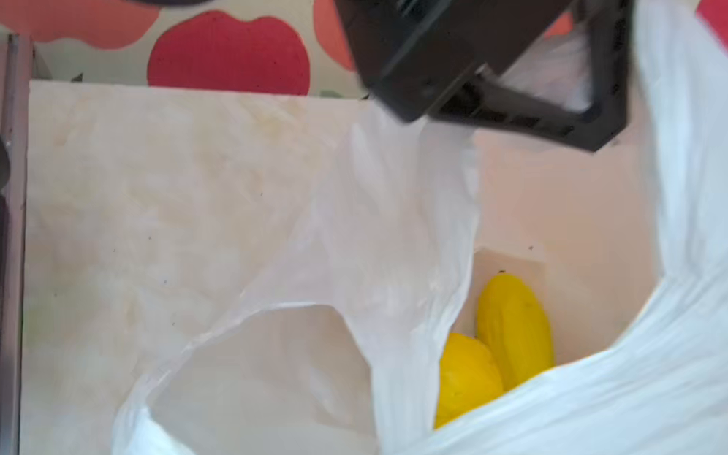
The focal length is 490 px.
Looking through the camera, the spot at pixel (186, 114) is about 47.0 centimetres away.
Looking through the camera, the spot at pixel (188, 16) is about 52.5 centimetres away.
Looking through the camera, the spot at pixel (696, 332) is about 12.3 centimetres away.
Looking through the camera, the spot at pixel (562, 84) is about 16.3 centimetres away.
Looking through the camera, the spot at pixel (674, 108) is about 14.3 centimetres away.
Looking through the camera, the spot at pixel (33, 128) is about 39.6 centimetres away.
